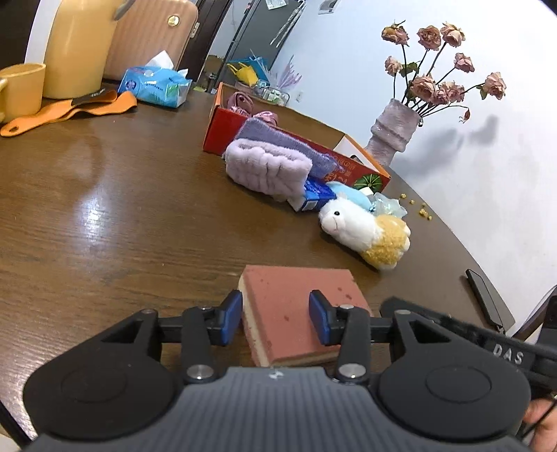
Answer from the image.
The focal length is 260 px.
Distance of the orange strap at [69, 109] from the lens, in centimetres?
25.8 centimetres.
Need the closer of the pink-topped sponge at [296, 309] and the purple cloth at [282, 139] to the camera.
The pink-topped sponge.
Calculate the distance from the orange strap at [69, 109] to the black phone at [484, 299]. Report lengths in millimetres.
802 millimetres.
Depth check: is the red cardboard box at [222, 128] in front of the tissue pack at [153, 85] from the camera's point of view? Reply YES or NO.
YES.
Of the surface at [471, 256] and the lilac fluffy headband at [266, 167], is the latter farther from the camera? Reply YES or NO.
NO.
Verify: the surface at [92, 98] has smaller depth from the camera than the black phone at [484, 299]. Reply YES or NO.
YES.
